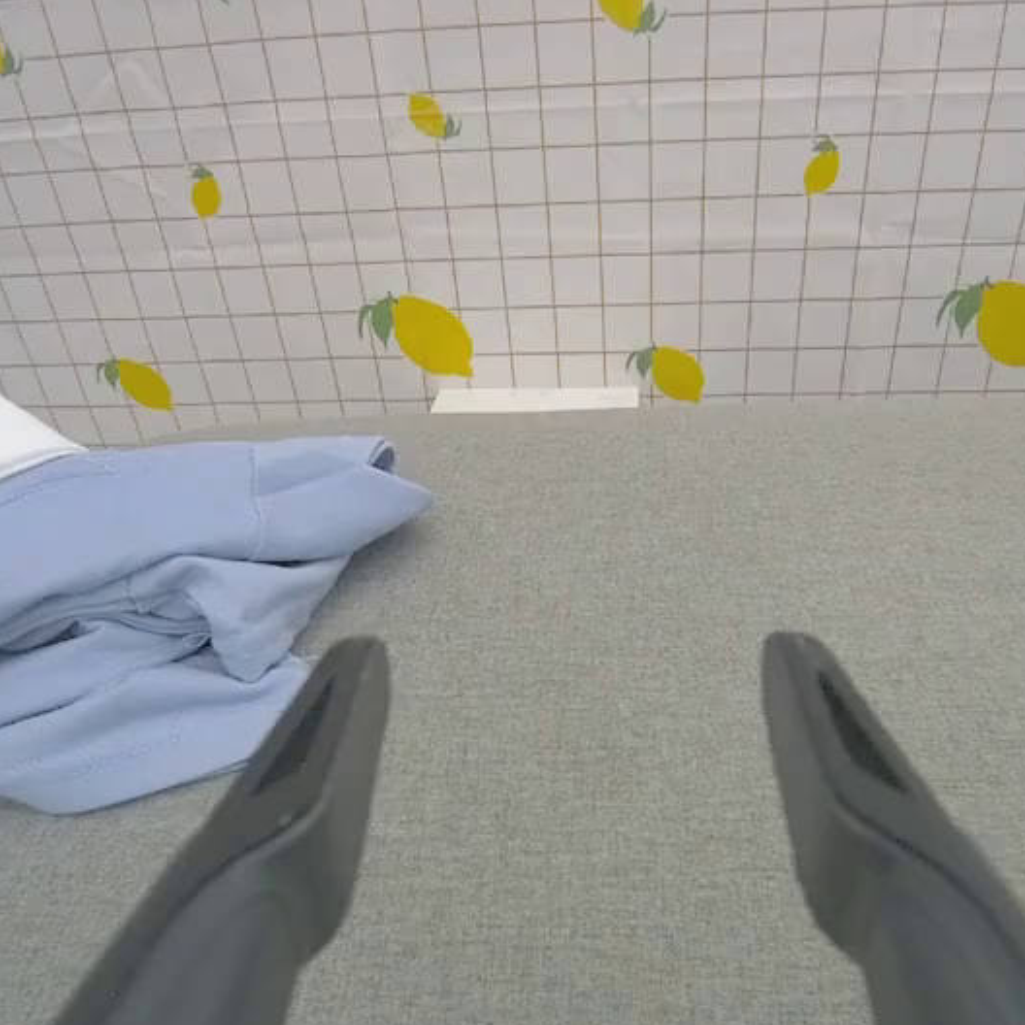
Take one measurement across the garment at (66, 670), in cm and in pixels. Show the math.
Actual size ≈ 12.4 cm
Endpoints: (63, 810), (71, 446)
Size in the image = √((71 − 63)² + (810 − 446)²) = 364 px
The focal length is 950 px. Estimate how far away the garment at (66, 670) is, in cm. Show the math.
Distance = focal length × actual size / size in the image = 950 × 12.4 / 364 = 32.4 cm
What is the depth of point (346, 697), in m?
0.097
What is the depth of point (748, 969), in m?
0.234
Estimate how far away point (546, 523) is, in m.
0.395
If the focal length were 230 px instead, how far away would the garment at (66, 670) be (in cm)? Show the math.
Distance = focal length × actual size / size in the image = 230 × 12.4 / 364 = 7.8 cm
